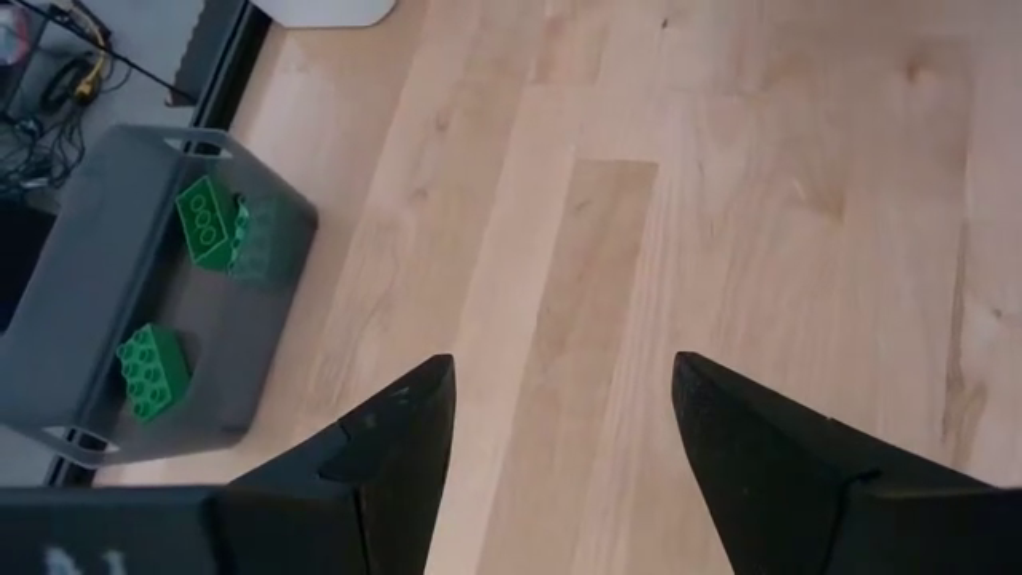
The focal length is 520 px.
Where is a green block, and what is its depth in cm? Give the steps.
Pixel: (154, 369)
Opposite edges: (125, 380), (184, 361)
Size in the image = √((184 − 125)² + (380 − 361)²) = 62 px
True size ≈ 4.0 cm
Depth = focal length × true size ÷ size in the image = 520 × 4.0 ÷ 62 = 33.5 cm
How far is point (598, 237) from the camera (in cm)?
28.6
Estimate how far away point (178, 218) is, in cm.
38.6
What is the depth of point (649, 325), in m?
0.26
